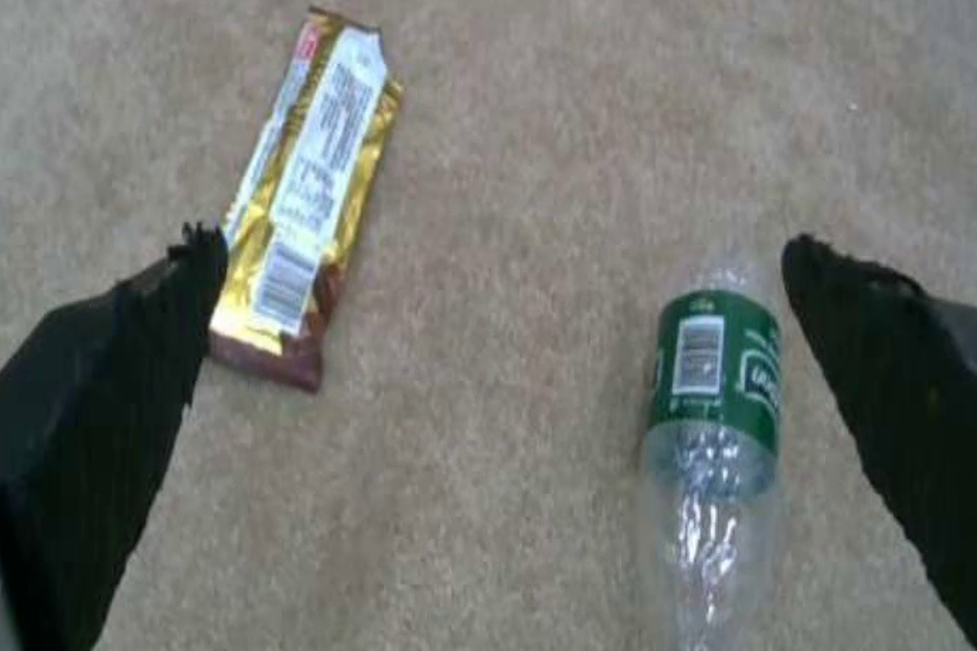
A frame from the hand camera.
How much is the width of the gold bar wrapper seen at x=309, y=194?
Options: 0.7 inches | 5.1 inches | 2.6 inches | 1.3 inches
2.6 inches
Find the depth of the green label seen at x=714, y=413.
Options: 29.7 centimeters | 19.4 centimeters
29.7 centimeters
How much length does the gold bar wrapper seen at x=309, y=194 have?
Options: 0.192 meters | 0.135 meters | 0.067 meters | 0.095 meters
0.192 meters
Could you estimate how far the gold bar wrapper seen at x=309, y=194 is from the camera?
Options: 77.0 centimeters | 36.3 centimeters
36.3 centimeters
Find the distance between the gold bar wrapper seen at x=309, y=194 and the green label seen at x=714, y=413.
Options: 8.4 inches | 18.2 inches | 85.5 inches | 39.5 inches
8.4 inches
